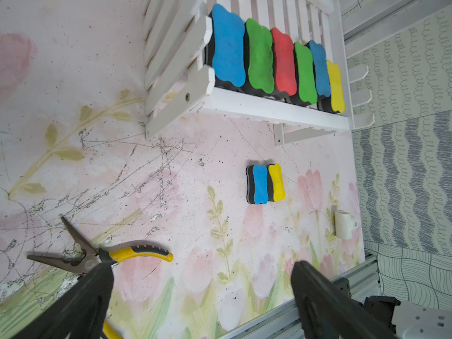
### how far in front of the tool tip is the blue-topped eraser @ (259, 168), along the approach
262 mm

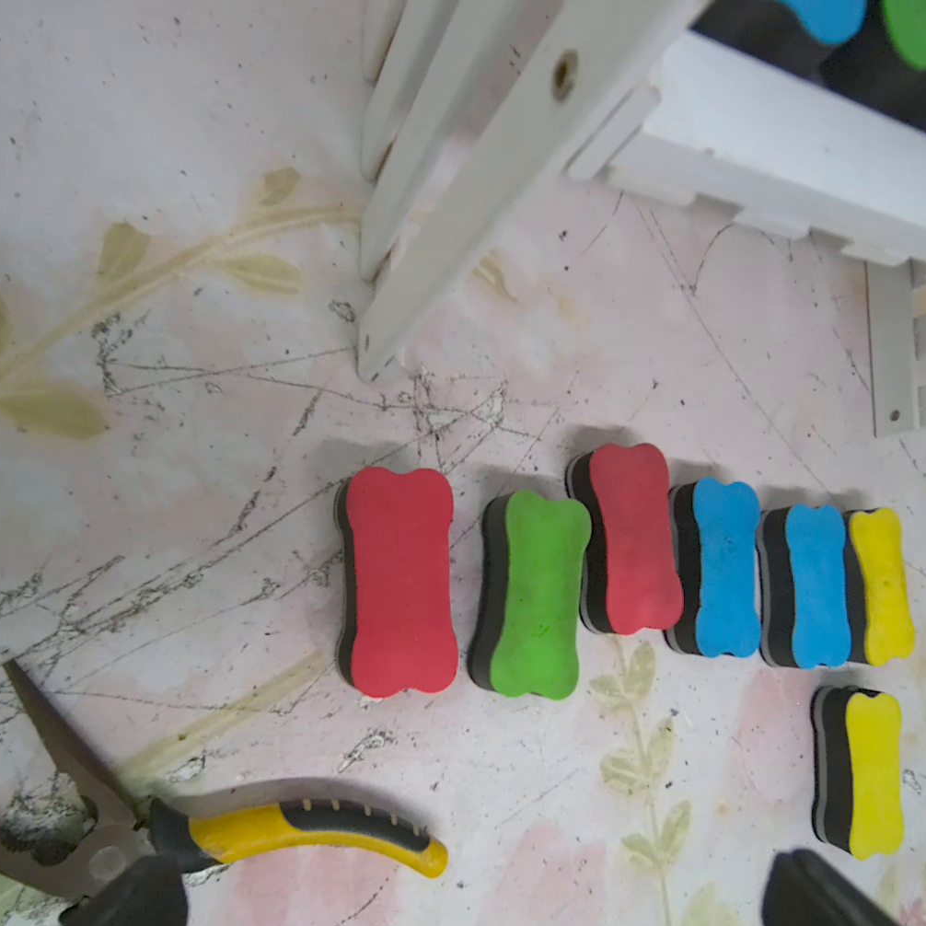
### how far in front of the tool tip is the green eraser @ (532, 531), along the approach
145 mm

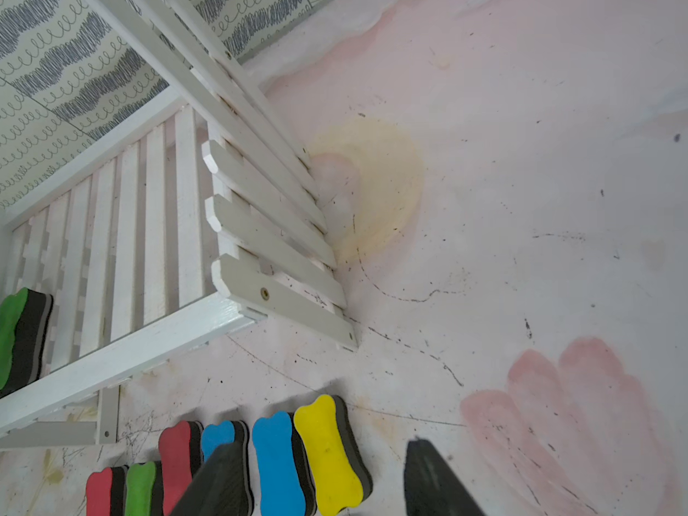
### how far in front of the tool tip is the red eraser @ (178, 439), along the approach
164 mm

